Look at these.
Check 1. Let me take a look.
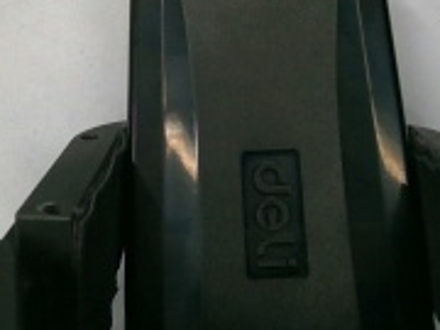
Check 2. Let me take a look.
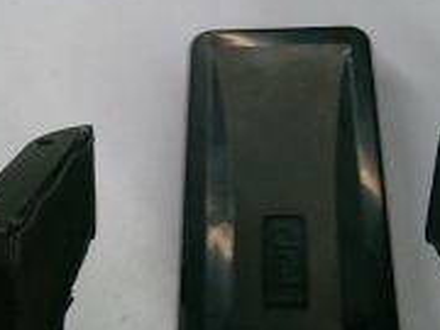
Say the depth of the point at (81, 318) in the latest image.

151 mm

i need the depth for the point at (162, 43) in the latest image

177 mm

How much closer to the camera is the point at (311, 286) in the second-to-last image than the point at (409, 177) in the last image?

78 mm

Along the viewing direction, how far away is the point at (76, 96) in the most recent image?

174 mm

